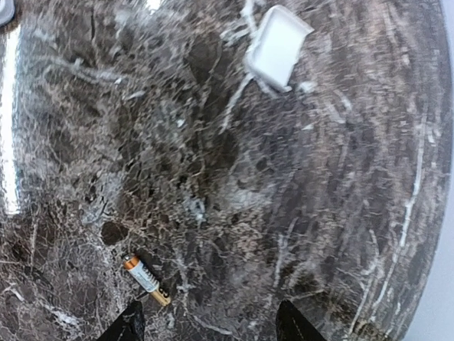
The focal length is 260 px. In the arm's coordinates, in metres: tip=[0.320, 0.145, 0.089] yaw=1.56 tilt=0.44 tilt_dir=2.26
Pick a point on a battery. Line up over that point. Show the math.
Battery: pixel (132, 263)
Where the gripper would land: (170, 242)
Gap right in the picture: about -0.026 m
Gap up in the picture: about -0.008 m
Picture right, in the arm's axes = (cos(yaw), sin(yaw)) = (cos(1.56), sin(1.56)) = (0.011, 1.000)
Picture up, in the arm's axes = (-sin(yaw), cos(yaw)) = (-1.000, 0.011)
Move = gap right * picture right + gap up * picture up = -0.026 * (0.011, 1.000) + (-0.008) * (-1.000, 0.011) = (0.008, -0.026) m
New position = tip + move = (0.320, 0.145) + (0.008, -0.026) = (0.328, 0.119) m
Length of the move = sqrt(0.008^2 + (-0.026)^2) = 0.027 m
Lined up before the move (within 0.02 m)? 0.027 >= 0.02, so no
